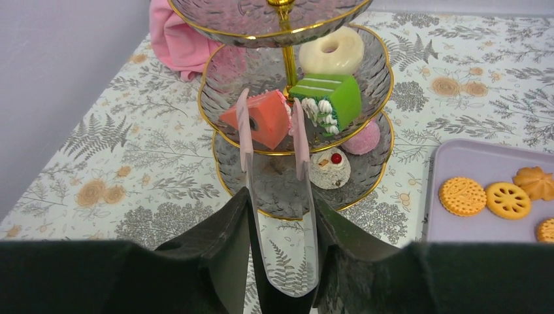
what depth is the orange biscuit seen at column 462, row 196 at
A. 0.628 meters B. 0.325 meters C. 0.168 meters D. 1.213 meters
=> B. 0.325 meters
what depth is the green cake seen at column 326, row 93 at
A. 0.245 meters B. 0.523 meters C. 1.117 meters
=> A. 0.245 meters
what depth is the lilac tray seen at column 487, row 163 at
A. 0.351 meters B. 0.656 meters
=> A. 0.351 meters
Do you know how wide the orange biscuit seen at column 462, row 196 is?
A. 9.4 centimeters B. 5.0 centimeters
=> B. 5.0 centimeters
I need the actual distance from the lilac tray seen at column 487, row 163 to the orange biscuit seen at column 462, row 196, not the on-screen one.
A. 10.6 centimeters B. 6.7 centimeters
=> B. 6.7 centimeters
